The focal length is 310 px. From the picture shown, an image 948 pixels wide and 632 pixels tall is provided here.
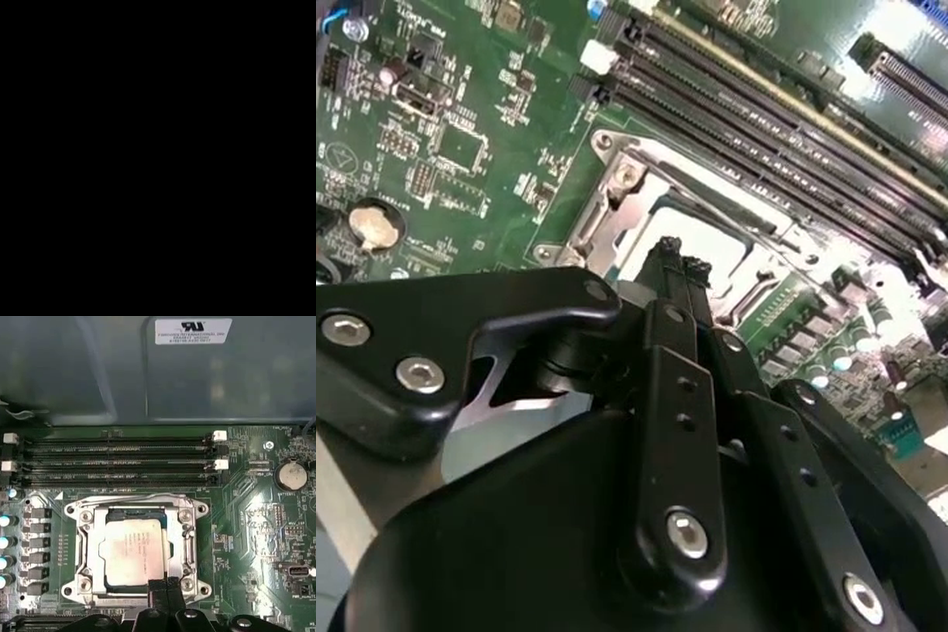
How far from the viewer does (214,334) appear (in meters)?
0.13

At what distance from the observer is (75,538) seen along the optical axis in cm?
21.5

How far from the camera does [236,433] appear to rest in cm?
23.3

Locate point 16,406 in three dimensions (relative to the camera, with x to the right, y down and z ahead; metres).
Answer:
(-0.095, -0.046, 0.203)

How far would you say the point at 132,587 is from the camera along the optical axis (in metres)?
0.21

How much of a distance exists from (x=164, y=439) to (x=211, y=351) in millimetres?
94

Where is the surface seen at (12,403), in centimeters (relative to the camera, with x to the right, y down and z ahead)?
(-9.6, -4.6, 19.8)

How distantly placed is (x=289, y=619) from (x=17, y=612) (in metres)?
0.19

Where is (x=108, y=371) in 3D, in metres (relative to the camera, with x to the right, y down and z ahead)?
(-0.025, -0.053, 0.156)

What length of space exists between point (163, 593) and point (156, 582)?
11mm

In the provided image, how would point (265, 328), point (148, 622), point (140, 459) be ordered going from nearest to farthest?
point (148, 622)
point (265, 328)
point (140, 459)

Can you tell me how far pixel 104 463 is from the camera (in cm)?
22.4

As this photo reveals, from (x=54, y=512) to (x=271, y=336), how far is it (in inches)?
6.84

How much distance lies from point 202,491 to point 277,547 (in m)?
0.07

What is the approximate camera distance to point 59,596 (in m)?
0.21

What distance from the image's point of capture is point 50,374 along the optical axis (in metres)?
0.16

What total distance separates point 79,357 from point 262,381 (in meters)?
0.10

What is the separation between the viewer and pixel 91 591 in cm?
20.4

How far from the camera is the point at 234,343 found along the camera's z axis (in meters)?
0.13

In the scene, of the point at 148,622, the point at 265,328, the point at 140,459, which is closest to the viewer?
the point at 148,622

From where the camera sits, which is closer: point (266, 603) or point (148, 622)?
point (148, 622)

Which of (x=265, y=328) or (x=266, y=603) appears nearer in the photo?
(x=265, y=328)
